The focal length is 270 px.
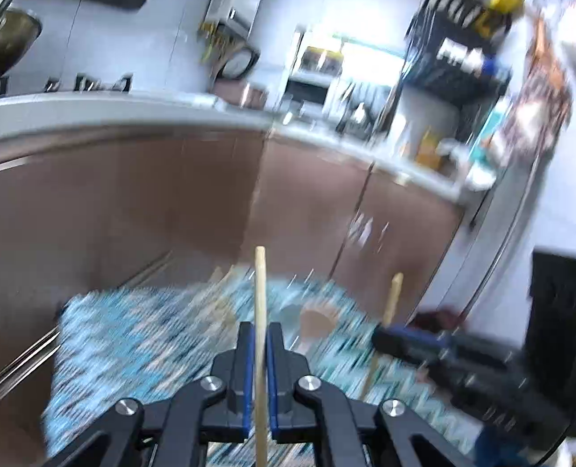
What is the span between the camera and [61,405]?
7.88 inches

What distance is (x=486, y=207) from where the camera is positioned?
2.682ft

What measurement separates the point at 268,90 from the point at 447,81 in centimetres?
104.3

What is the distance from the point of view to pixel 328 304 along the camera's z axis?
1.897ft

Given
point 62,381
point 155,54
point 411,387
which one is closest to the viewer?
point 62,381

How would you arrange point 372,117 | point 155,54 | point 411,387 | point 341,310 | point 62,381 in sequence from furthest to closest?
point 372,117
point 155,54
point 341,310
point 411,387
point 62,381

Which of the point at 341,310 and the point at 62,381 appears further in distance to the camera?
the point at 341,310

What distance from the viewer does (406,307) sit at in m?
1.20

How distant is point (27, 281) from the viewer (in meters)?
0.25

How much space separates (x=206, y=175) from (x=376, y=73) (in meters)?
1.37

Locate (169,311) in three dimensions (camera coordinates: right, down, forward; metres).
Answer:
(-0.203, 0.132, 0.423)

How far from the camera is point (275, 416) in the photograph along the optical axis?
0.225ft

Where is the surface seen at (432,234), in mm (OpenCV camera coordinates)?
(625, -7, 1065)

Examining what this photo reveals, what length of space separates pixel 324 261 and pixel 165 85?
1.14 metres

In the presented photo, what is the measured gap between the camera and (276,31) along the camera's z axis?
4.580 feet

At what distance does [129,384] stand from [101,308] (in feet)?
0.52

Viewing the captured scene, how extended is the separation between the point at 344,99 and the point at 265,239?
79.8 centimetres

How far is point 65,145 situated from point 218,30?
1.33m

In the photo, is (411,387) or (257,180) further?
(257,180)

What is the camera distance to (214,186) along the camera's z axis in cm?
80.9

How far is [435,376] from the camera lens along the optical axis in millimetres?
126

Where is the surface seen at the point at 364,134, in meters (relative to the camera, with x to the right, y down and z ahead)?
(0.425, -0.548, 1.399)

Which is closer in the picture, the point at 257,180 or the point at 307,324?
the point at 307,324
